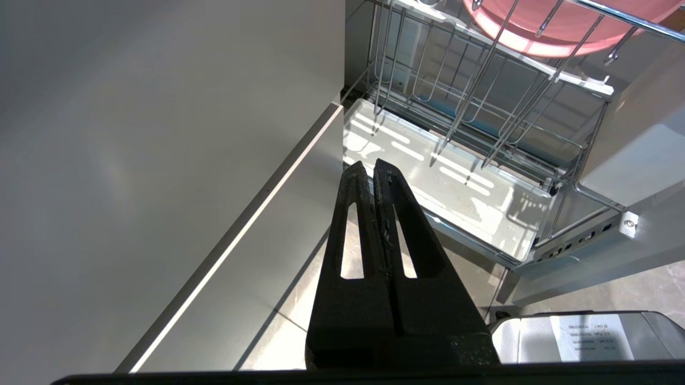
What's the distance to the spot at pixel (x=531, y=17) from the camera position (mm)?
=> 354 mm
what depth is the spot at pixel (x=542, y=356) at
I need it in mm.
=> 476 mm
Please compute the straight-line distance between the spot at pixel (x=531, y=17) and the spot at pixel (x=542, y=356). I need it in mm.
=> 433 mm
